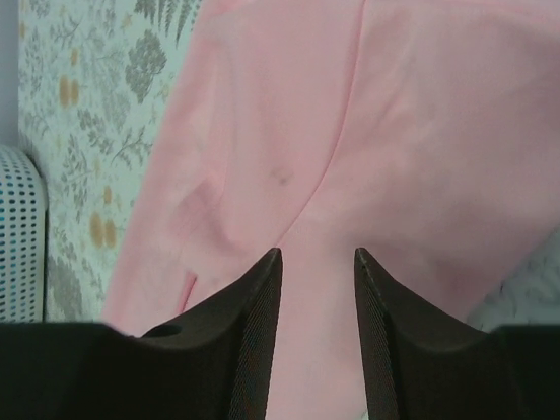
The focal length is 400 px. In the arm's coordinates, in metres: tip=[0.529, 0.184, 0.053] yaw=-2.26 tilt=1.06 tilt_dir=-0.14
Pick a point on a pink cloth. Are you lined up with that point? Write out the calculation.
Pink cloth: at (427, 120)
Going straight down, the gripper lands at: (368, 247)
Error right in the image ≈ 0.029 m
Error up in the image ≈ 0.051 m
Image right, in the arm's axes = (cos(yaw), sin(yaw)) = (cos(-2.26), sin(-2.26)) = (-0.636, -0.772)
Image up, in the arm's axes = (-sin(yaw), cos(yaw)) = (0.772, -0.636)
Move = error right × image right + error up × image up = 0.029 × (-0.636, -0.772) + 0.051 × (0.772, -0.636) = (0.021, -0.055) m
Target = tip + move = (0.529, 0.184) + (0.021, -0.055) = (0.550, 0.129) m
Length of the move = √(0.021² + (-0.055)²) = 0.059 m
Lined up (within 0.02 m)? 0.059 ≥ 0.02, so no
